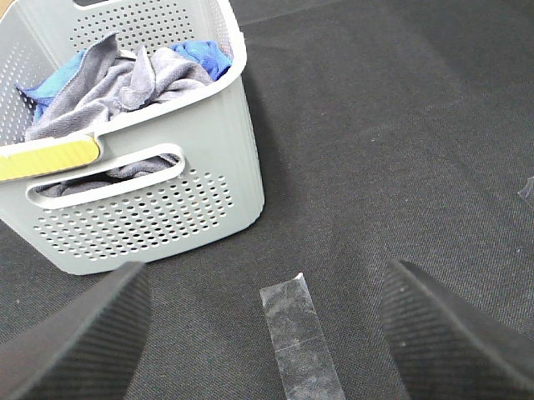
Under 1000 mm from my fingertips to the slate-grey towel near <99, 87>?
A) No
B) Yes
B)
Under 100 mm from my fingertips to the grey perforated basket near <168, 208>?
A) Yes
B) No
B)
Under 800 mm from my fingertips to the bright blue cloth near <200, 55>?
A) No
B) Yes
B)
